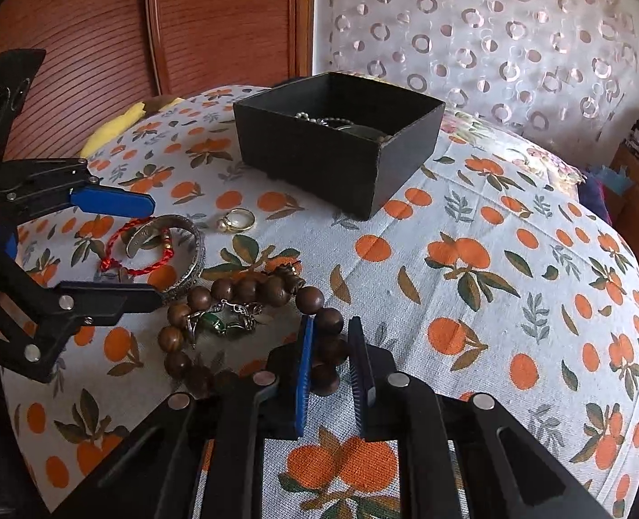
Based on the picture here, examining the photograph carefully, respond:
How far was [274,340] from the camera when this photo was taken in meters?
0.13

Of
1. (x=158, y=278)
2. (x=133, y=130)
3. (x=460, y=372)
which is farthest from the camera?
(x=133, y=130)

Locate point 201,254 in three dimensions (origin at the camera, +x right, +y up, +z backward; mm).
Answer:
(-69, 3, -153)

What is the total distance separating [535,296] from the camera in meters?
0.14

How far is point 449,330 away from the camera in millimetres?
129

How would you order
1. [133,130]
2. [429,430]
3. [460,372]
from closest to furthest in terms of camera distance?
[429,430] < [460,372] < [133,130]

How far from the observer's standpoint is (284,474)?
88mm

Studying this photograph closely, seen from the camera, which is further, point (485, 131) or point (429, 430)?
point (485, 131)

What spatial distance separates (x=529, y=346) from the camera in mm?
119

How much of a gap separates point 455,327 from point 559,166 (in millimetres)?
1277

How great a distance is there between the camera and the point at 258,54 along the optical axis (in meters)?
0.94

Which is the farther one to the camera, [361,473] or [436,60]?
[436,60]

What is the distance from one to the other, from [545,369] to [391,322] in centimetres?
9.9

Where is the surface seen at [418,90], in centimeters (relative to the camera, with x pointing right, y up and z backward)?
(72.3, 126.5, -169.4)

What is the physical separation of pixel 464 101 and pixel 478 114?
13.4cm

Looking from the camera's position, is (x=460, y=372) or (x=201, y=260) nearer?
(x=460, y=372)

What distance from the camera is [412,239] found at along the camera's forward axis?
16.9cm

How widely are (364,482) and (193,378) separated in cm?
8.6

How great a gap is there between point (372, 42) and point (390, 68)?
0.842 feet

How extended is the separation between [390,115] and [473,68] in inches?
73.86

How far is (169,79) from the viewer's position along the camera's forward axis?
2.254ft

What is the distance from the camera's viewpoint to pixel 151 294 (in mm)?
113

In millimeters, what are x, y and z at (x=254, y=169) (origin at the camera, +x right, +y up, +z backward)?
(-55, 76, -220)
